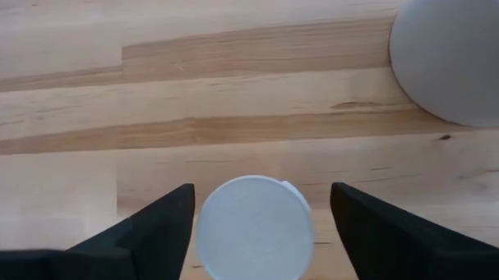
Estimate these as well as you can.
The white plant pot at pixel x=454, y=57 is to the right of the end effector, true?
Yes
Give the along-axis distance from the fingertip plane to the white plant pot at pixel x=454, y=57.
0.091 metres
